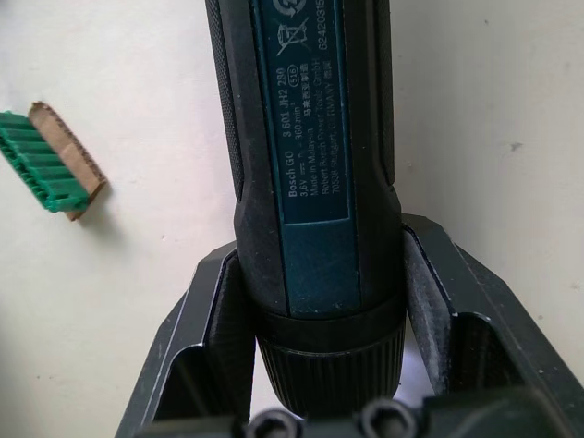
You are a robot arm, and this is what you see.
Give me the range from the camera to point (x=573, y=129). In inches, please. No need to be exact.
4

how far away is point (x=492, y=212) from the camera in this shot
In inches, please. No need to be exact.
4

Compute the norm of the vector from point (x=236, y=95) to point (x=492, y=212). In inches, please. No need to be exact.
3

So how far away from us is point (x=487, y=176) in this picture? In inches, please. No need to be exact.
4

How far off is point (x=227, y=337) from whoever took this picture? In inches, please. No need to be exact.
3

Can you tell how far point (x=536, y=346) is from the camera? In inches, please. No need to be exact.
2

